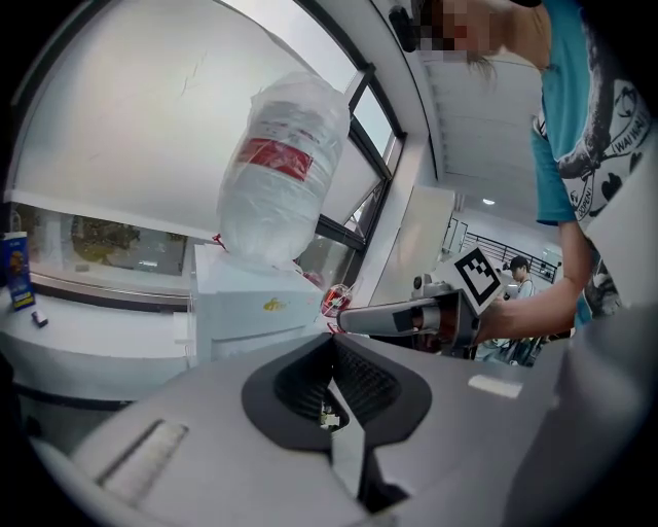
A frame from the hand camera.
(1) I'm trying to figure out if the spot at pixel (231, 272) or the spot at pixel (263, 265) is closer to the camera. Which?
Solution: The spot at pixel (231, 272) is closer.
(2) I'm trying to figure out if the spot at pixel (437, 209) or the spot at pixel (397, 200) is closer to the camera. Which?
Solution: The spot at pixel (437, 209) is closer.
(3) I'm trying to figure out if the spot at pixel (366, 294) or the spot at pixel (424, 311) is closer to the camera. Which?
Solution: The spot at pixel (424, 311) is closer.
